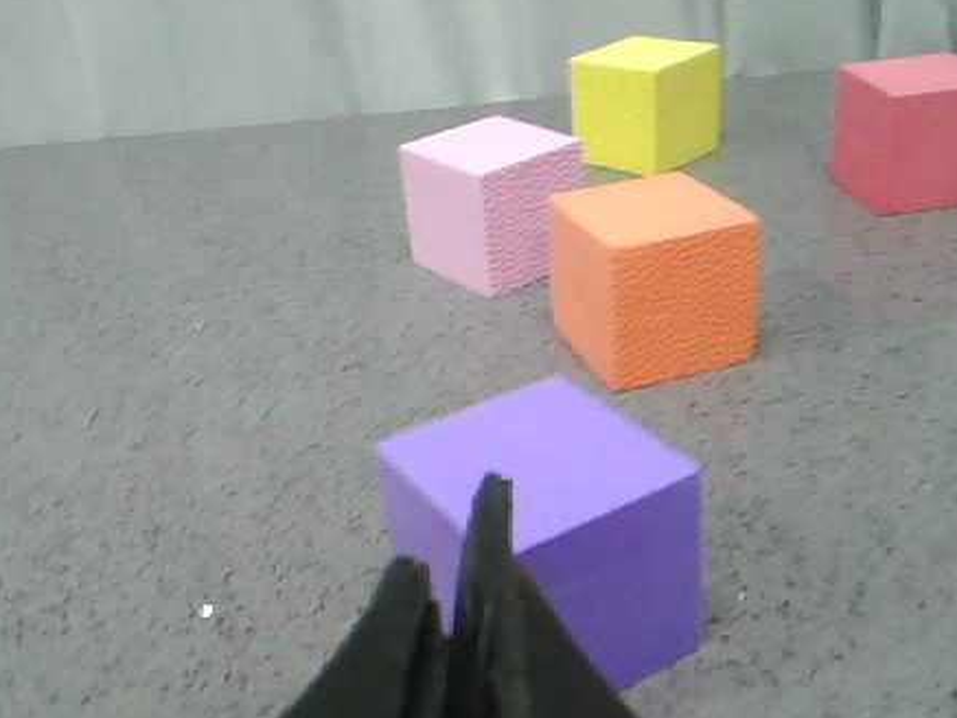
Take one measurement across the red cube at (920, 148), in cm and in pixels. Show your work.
Real size ≈ 8.0 cm
Edges: (915, 209), (929, 54)
Apparent size = sqrt((929 - 915)^2 + (209 - 54)^2) = 156 px
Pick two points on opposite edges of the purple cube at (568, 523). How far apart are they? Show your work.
Real size ≈ 8.8 cm
Edges: (379, 447), (702, 577)
Apparent size = sqrt((702 - 379)^2 + (577 - 447)^2) = 348 px
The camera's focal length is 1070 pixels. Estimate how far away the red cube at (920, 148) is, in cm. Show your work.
Distance from the camera = focal length * real size / apparent size = 1070 * 8.0 / 156 = 54.9 cm
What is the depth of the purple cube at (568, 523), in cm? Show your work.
Distance from the camera = focal length * real size / apparent size = 1070 * 8.8 / 348 = 27.1 cm
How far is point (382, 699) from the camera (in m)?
0.088
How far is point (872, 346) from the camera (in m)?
0.420
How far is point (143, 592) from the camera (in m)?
0.327
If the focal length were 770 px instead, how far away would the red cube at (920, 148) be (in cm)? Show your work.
Distance from the camera = focal length * real size / apparent size = 770 * 8.0 / 156 = 39.5 cm
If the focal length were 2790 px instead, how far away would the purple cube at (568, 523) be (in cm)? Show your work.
Distance from the camera = focal length * real size / apparent size = 2790 * 8.8 / 348 = 70.6 cm
